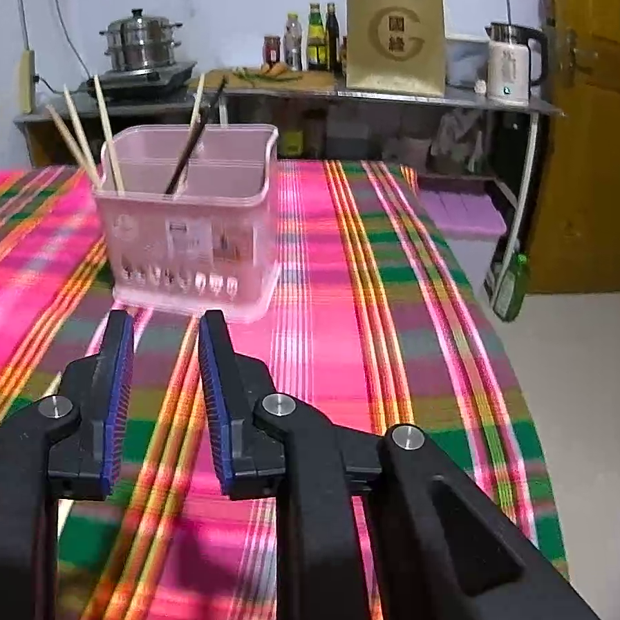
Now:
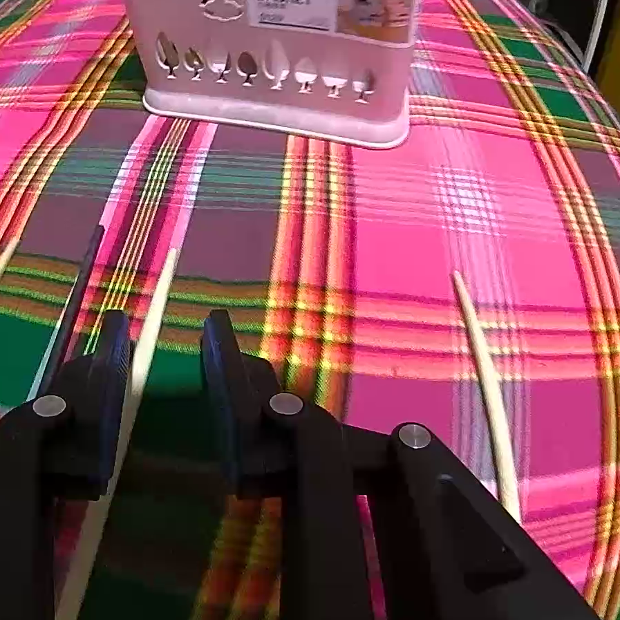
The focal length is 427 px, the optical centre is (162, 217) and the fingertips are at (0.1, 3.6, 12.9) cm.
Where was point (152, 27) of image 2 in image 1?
[118, 252]
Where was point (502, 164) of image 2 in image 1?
[327, 323]
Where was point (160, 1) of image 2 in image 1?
[124, 242]
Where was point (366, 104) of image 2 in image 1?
[234, 297]
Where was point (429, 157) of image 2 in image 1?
[273, 325]
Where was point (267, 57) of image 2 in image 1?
[180, 273]
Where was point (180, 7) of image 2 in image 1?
[134, 247]
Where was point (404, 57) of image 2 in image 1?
[253, 271]
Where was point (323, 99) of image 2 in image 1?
[211, 295]
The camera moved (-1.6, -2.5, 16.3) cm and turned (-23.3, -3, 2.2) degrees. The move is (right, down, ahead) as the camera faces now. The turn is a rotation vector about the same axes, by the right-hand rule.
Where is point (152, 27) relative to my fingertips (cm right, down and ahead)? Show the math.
In image 1: (118, 252)
Lens distortion: too large to triangulate
Depth by eye ≈ 19.4 cm
Right of the camera ≈ -0.5 cm
Down from the camera ≈ -9.3 cm
Offset = (right, down, depth) - fingertips = (-0.5, -9.3, 19.4) - (0.1, 3.6, 12.9) = (-0.6, -12.9, 6.5) cm
Would closing now pinch that exact spot? no
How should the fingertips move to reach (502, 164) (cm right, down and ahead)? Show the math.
In image 1: (327, 323)
Lens distortion: too large to triangulate
Depth by eye ≈ 15.9 cm
Right of the camera ≈ 16.7 cm
Down from the camera ≈ -2.6 cm
Offset = (right, down, depth) - fingertips = (16.7, -2.6, 15.9) - (0.1, 3.6, 12.9) = (16.6, -6.2, 3.0) cm
Would closing now pinch that exact spot? no
